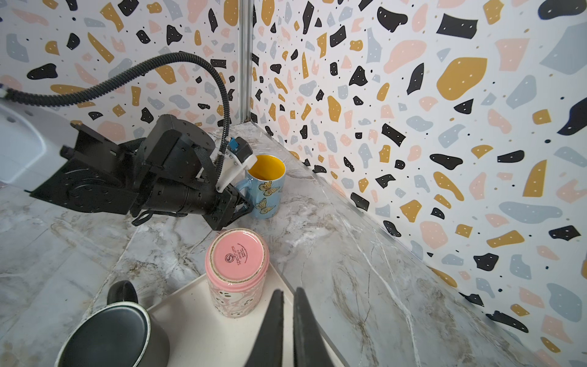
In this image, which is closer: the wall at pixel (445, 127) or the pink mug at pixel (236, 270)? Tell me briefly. Going with the pink mug.
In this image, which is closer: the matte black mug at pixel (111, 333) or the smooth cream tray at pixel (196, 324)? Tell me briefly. Going with the matte black mug.
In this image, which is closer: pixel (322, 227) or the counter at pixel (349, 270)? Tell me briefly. Going with the counter at pixel (349, 270).
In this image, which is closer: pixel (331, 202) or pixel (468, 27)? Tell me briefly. Going with pixel (468, 27).
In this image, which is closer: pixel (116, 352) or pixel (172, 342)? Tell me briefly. Going with pixel (116, 352).
